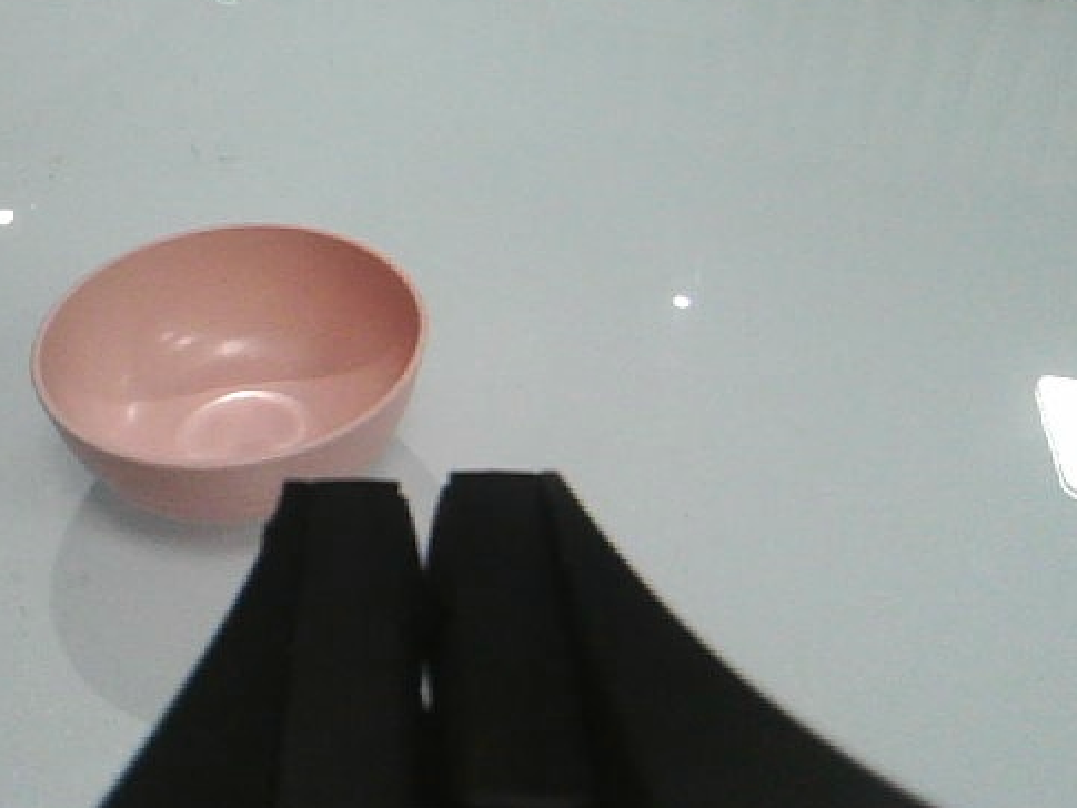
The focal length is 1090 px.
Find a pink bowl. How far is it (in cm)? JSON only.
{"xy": [229, 362], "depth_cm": 43.6}
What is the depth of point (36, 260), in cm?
52.0
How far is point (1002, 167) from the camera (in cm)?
59.6
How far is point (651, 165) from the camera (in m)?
0.599
